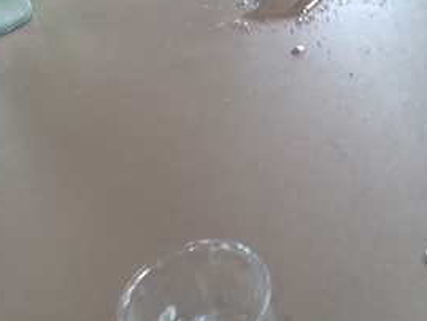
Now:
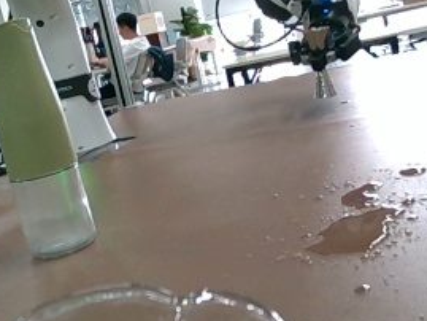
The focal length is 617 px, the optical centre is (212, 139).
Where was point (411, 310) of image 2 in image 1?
[342, 67]
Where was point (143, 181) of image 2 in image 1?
out of view
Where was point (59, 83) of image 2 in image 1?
out of view
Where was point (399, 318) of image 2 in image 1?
[331, 75]
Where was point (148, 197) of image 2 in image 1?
out of view
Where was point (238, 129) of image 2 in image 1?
out of view
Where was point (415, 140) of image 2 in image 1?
out of view
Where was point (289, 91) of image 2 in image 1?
out of view
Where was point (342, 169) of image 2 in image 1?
out of view
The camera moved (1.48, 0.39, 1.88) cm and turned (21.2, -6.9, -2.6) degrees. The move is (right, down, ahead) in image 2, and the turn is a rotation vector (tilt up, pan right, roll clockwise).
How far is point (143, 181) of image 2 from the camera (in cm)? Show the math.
Same point in image 1: out of view, so can't triangulate
Estimated depth ≈ 86.0 cm
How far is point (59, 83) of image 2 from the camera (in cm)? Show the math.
Same point in image 1: out of view, so can't triangulate
Estimated depth ≈ 113.8 cm
